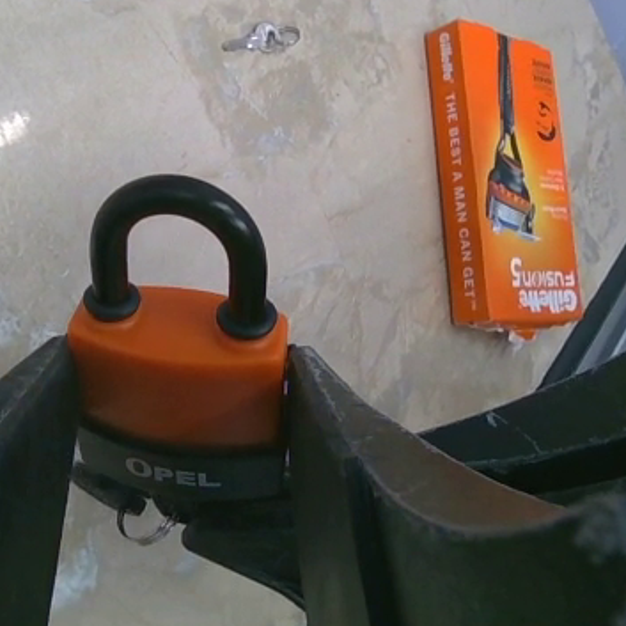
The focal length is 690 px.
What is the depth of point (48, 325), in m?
0.26
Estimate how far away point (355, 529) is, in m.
0.07
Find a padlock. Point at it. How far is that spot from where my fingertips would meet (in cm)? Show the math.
Where the fingertips would meet: pixel (182, 359), depth ≈ 14.8 cm
Padlock: pixel (179, 367), depth ≈ 12.6 cm
Ahead = object depth − fingertip depth = 12.6 − 14.8 = -2.2 cm
Right of the fingertips ≈ 0.1 cm
Down from the fingertips ≈ -0.2 cm
Straight-line distance = √(ahead² + right² + down²) = √((-2.2)² + 0.1² + (-0.2)²) = 2.2 cm
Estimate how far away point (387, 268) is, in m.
0.37
